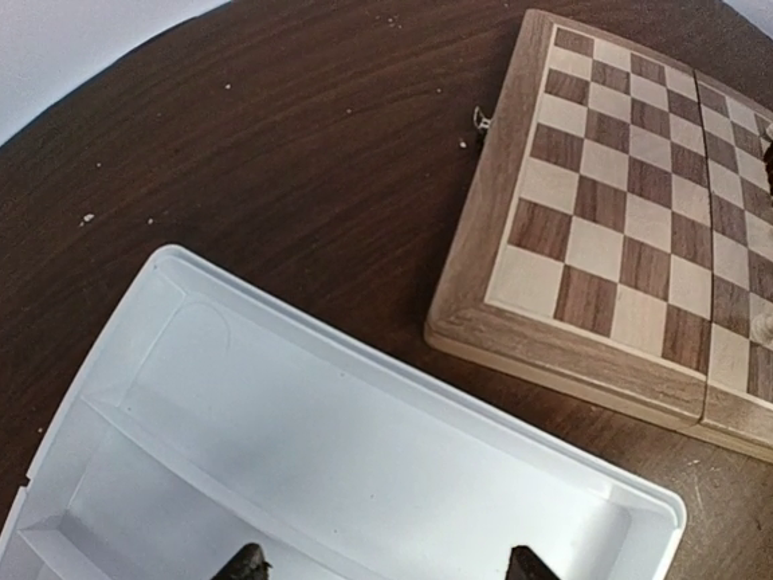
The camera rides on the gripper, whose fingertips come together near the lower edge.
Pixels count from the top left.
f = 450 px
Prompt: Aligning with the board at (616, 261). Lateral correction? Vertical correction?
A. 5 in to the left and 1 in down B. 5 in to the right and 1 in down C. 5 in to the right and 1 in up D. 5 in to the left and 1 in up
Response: C

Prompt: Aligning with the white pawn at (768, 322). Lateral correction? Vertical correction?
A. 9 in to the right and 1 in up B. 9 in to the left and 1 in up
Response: A

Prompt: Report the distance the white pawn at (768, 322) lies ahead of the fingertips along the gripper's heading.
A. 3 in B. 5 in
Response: B

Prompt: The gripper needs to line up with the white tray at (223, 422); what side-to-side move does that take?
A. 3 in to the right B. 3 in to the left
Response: B

